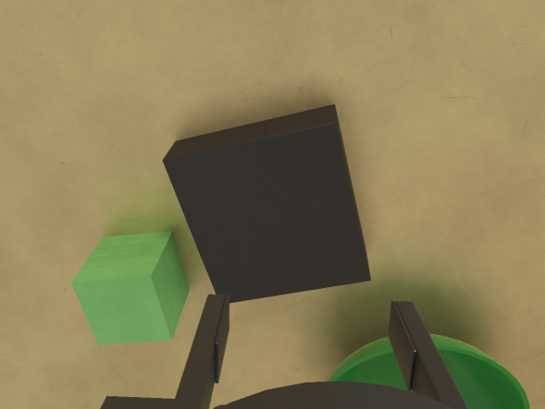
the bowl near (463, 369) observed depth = 35 centimetres
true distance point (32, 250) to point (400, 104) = 25 centimetres
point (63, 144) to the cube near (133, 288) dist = 9 centimetres
